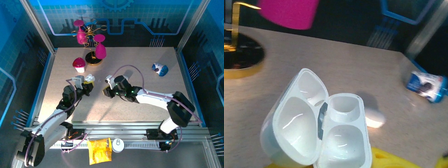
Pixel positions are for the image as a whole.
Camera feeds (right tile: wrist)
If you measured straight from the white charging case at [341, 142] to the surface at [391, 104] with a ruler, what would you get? 0.44 meters
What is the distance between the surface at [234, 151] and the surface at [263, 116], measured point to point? 0.07 meters
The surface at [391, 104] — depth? 0.49 meters
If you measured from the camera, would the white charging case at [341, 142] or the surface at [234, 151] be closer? the white charging case at [341, 142]
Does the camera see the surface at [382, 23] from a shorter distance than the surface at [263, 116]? nope
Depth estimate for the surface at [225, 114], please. 0.28 meters
